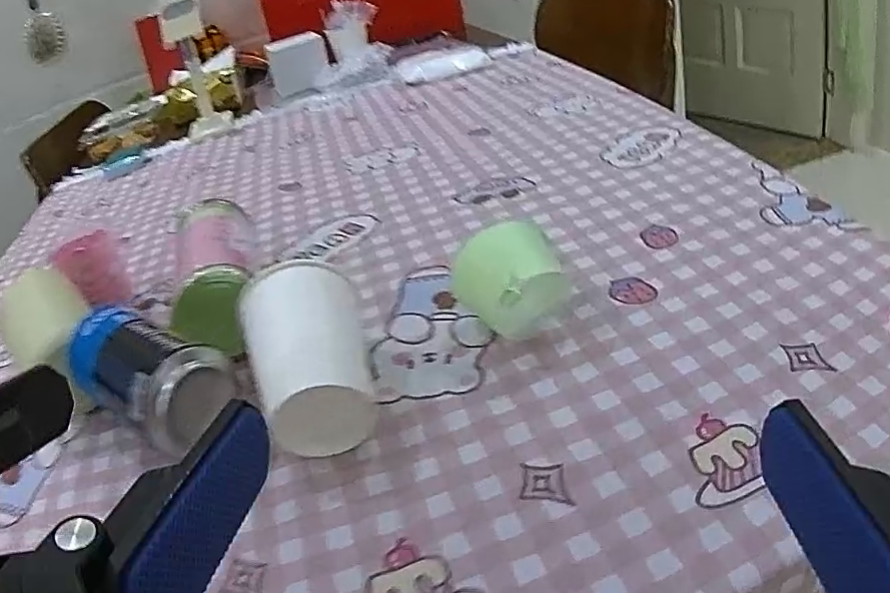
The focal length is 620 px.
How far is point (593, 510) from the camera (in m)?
0.244
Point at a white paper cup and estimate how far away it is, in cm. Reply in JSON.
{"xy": [300, 310], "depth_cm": 30.0}
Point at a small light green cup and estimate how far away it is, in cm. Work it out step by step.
Location: (512, 278)
Edges: (475, 235), (546, 319)
Span in pixels = sqrt((546 - 475)^2 + (319 - 235)^2) = 110 px
Actual span ≈ 6.2 cm
Depth = focal length * actual span / span in pixels = 620 * 6.2 / 110 = 34.9 cm
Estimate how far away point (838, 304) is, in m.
0.332
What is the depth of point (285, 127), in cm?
81.4
